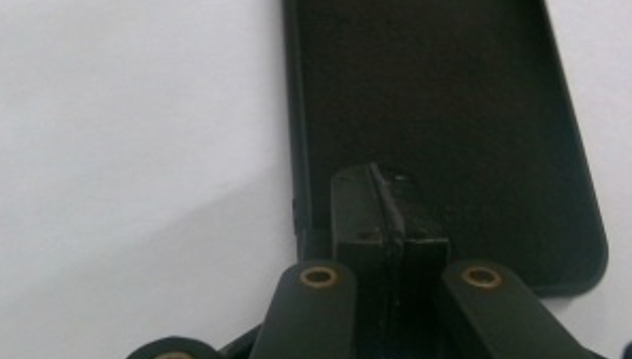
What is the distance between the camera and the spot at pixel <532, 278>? Approximately 10.7 centimeters
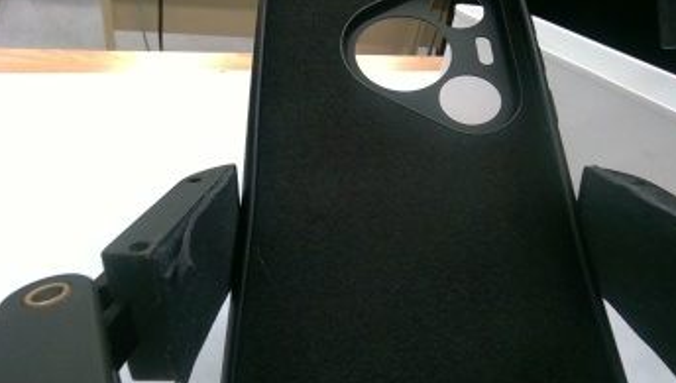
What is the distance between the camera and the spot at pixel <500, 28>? Approximately 10.7 centimeters
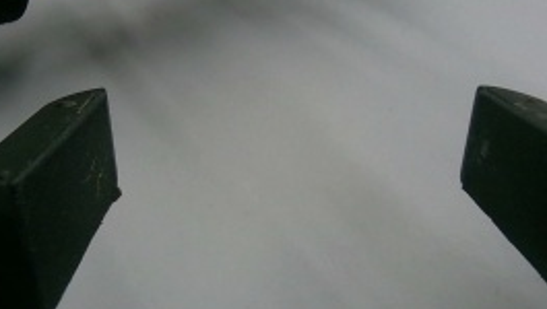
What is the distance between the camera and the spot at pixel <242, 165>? Approximately 23.6 centimeters
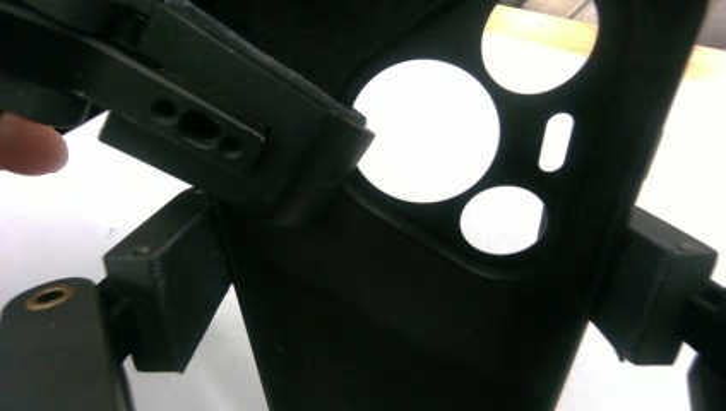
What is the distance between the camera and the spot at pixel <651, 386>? Approximately 16.5 centimeters
